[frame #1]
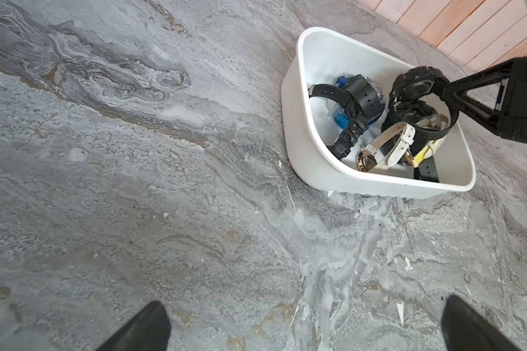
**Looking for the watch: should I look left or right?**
right

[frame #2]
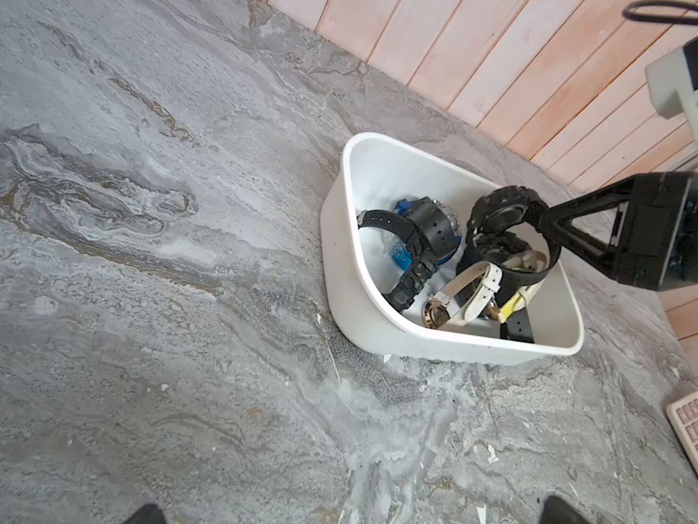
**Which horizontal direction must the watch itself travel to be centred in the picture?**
left

